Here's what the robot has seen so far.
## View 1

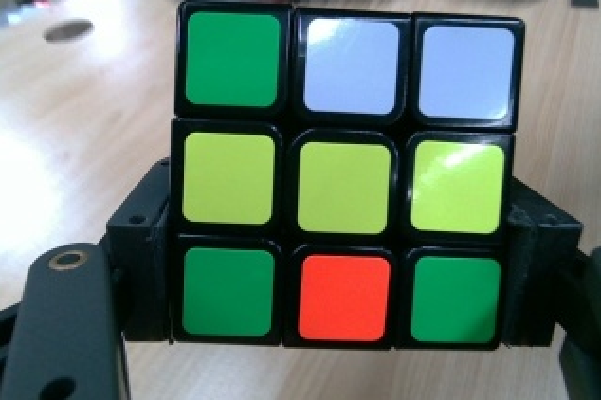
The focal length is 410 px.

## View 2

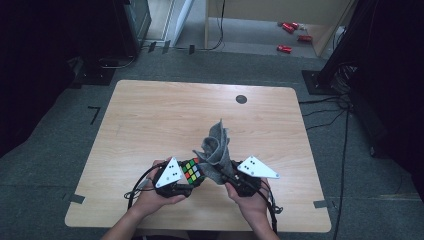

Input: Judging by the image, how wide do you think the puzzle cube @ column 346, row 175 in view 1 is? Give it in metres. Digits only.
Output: 0.062
